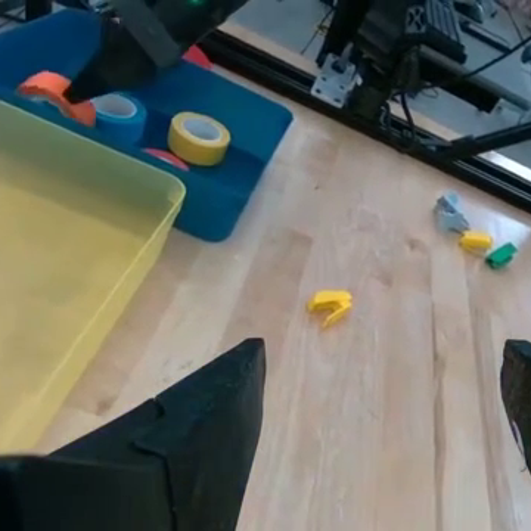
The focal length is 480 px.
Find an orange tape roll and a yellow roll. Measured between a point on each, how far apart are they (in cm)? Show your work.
Orange tape roll: at (44, 86), depth ≈ 39.4 cm
Yellow roll: at (199, 134), depth ≈ 49.6 cm
Offset in the image plane ≈ 10.1 cm
Depth offset = 49.6 − 39.4 = 10.2 cm
Straight-line distance = √(offset in the image plane² + depth offset²) = √(10.1² + 10.2²) = 14.4 cm
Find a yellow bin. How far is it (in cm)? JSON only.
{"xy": [15, 219], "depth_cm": 36.5}
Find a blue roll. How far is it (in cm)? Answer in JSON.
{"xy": [120, 111], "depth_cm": 46.9}
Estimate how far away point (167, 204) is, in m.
0.382
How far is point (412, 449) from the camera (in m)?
0.370
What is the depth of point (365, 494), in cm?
33.0
